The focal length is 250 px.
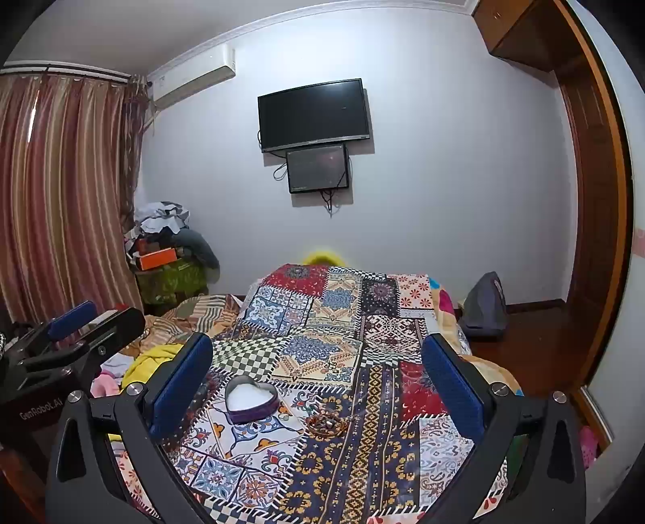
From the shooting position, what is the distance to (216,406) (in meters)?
0.386

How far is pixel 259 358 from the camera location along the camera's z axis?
0.515 m

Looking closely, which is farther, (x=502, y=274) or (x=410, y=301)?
(x=502, y=274)

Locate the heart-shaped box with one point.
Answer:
(251,400)

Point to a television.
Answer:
(314, 114)

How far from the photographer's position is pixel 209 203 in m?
1.799

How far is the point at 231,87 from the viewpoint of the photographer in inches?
58.54

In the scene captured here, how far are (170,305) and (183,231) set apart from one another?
55.8 centimetres

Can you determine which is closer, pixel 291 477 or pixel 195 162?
pixel 291 477

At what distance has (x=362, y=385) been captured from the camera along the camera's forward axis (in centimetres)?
42.1

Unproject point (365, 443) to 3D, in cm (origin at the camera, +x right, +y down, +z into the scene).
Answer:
(7.9, 27.5, 31.1)

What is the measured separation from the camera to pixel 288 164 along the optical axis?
1519 millimetres

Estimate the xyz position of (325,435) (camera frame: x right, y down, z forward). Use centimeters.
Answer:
(1.6, 26.5, 32.6)

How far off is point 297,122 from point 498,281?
5.545ft

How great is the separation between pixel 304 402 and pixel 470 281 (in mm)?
1590

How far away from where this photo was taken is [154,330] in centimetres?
94.9

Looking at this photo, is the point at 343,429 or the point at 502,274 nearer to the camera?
the point at 343,429

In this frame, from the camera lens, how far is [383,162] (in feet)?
4.748

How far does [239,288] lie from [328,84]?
5.467 ft

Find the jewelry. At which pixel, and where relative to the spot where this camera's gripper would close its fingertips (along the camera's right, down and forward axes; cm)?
(325, 423), offset (1.8, 22.8, 23.1)
